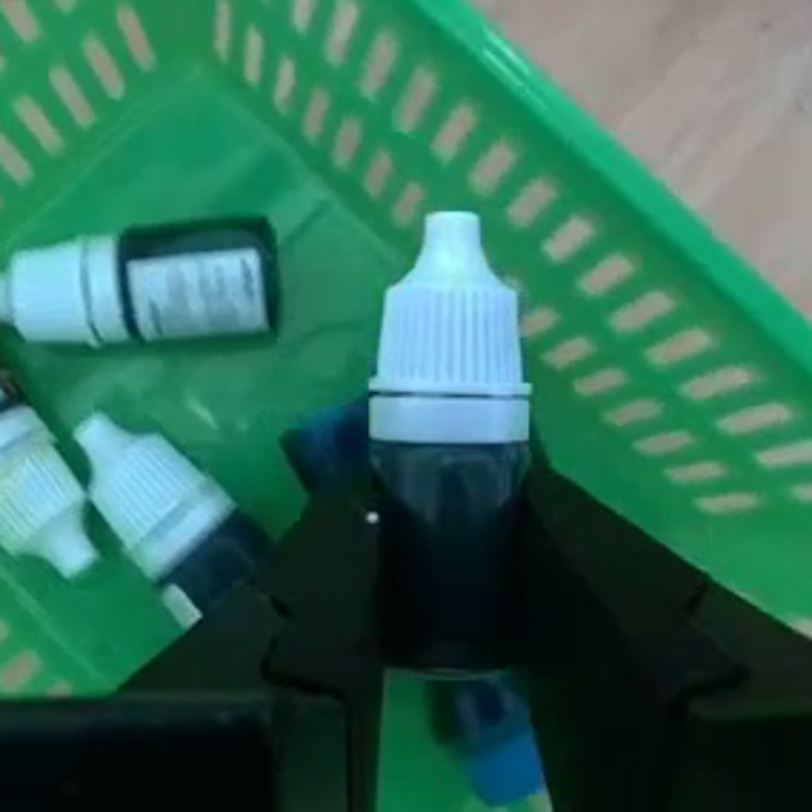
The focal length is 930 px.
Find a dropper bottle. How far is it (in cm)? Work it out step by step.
Location: (450, 393)
Endpoints: (448, 213), (448, 673)
Apparent span = 673 − 213 = 460 px
Actual span ≈ 4.9 cm
Depth = focal length × actual span / apparent span = 930 × 4.9 / 460 = 9.9 cm
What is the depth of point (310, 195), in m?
0.164
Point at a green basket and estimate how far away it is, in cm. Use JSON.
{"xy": [132, 41], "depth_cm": 15.2}
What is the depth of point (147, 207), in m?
0.161
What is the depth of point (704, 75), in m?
0.177
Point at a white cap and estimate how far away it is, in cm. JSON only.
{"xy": [7, 478], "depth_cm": 13.6}
